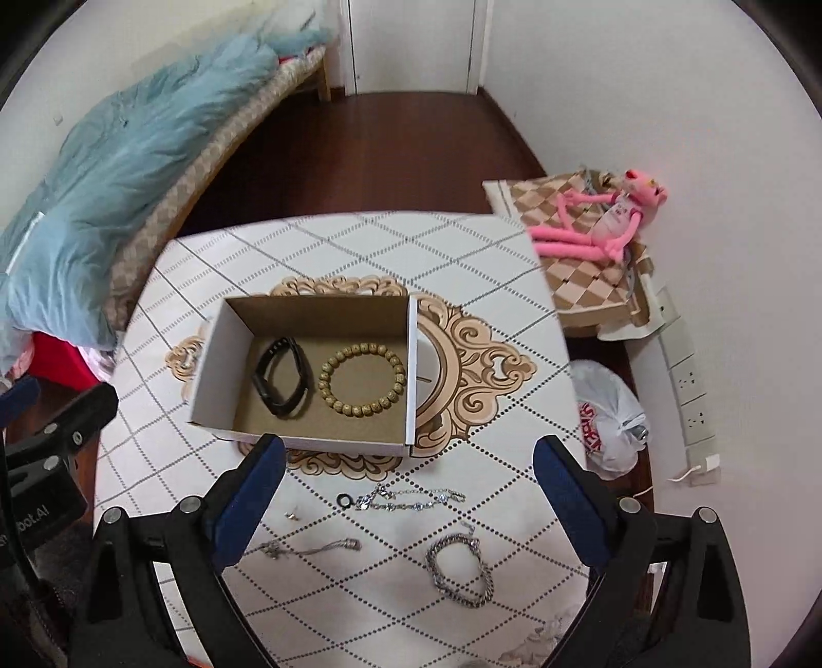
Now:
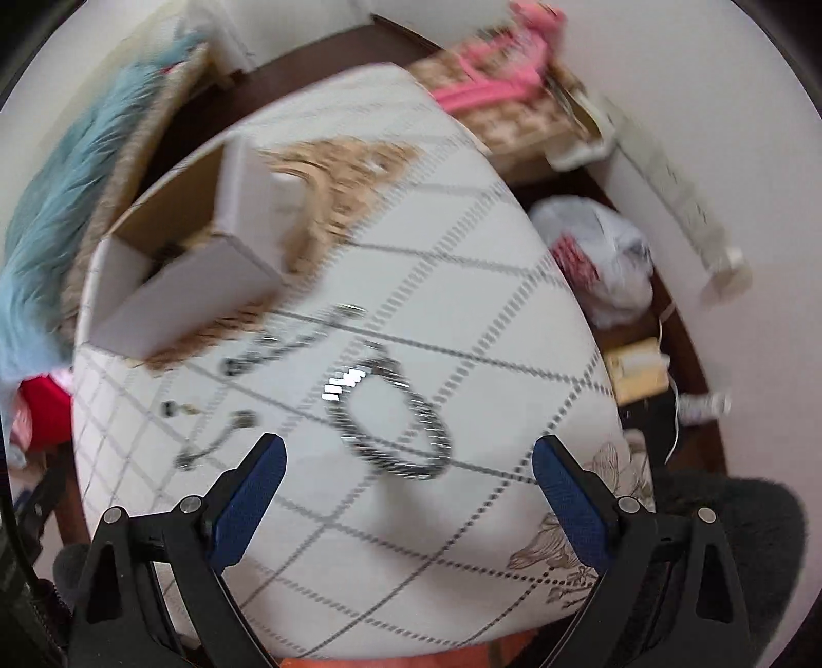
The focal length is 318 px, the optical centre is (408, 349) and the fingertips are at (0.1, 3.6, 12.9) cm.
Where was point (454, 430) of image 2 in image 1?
[496, 584]
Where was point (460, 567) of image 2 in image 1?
[473, 655]
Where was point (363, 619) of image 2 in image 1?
out of view
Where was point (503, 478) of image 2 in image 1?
[514, 613]
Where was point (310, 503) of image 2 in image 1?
[389, 609]
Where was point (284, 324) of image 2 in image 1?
[403, 487]
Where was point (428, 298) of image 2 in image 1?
[511, 503]
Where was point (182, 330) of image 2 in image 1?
[301, 449]
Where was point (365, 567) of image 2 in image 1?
[413, 649]
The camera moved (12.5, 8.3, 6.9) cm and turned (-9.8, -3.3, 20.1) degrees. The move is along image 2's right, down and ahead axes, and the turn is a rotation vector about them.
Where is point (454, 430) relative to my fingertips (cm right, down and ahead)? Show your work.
Match in image 1: (496, 584)
Lens distortion: too large to triangulate
Depth ≈ 16.5 cm
Right of the camera = (x − centre x) × depth / focal length = (454 − 408) × 16.5 / 318 = 2.4 cm
Down from the camera = (y − centre y) × depth / focal length = (430 − 349) × 16.5 / 318 = 4.2 cm
Offset = (right, down, depth) − fingertips = (2.4, 4.2, 16.5) − (0.1, 3.6, 12.9) = (2.3, 0.6, 3.6) cm
Would closing now pinch that exact spot? no
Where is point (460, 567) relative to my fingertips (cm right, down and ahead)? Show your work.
Match in image 1: (473, 655)
Lens distortion: too large to triangulate
Depth ≈ 14.4 cm
Right of the camera ≈ 2.9 cm
Down from the camera ≈ 12.0 cm
Offset = (right, down, depth) − fingertips = (2.9, 12.0, 14.4) − (0.1, 3.6, 12.9) = (2.8, 8.4, 1.5) cm
Would closing now pinch that exact spot? no
